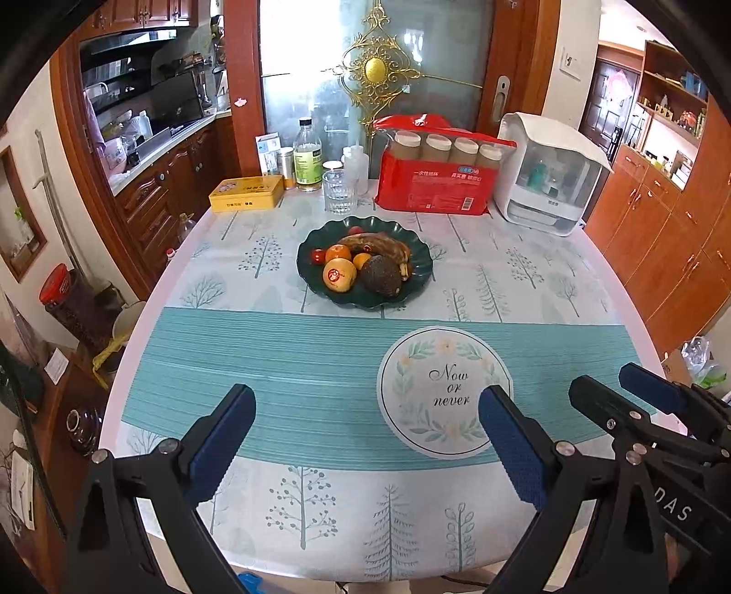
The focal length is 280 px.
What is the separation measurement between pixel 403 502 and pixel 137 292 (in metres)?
1.495

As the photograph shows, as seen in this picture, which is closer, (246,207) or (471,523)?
(471,523)

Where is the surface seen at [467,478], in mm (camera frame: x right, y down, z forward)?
(129, 210, 289)

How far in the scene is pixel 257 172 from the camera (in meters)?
0.727

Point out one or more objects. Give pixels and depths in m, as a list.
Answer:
- avocado (382, 275): 0.425 m
- oranges (337, 253): 0.475 m
- tabletop (293, 379): 0.367 m
- dark green plate (423, 274): 0.476 m

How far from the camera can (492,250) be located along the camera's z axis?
57.1cm

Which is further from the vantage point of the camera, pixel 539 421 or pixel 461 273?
pixel 461 273

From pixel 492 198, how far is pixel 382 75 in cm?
47.4

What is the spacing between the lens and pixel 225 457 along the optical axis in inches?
3.23

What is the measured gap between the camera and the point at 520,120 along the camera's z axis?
46.0 cm

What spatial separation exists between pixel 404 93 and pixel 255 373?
29.26 inches

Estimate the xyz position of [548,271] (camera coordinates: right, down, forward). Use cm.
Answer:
(42.5, -8.8, 54.1)

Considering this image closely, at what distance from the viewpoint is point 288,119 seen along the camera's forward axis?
63.5 centimetres

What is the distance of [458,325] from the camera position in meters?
0.438

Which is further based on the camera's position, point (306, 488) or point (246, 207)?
point (246, 207)

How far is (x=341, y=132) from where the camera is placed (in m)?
0.676

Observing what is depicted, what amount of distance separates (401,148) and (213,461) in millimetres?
584

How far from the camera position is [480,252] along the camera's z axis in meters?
0.562
